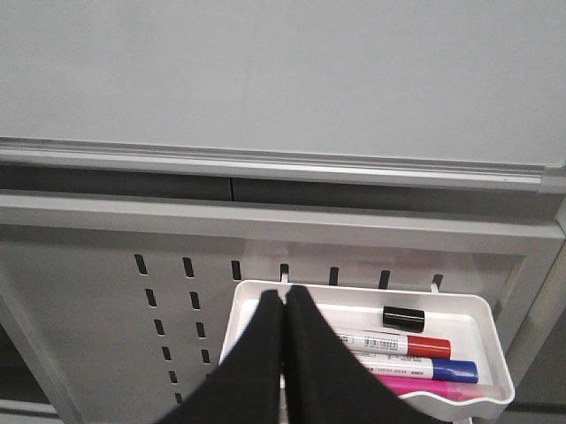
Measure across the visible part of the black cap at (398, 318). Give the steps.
Physical span ≈ 3.1 cm
Endpoints: (383, 317), (423, 321)
Span in pixels = sqrt((423 - 383)^2 + (321 - 317)^2) = 40 px
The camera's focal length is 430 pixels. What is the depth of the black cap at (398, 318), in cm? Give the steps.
Depth = focal length * physical span / span in pixels = 430 * 3.1 / 40 = 33.3 cm
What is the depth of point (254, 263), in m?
0.352
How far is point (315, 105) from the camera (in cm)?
25.6
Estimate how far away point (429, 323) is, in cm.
34.5
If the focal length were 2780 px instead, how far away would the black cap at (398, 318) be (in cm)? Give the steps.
Depth = focal length * physical span / span in pixels = 2780 * 3.1 / 40 = 215.4 cm
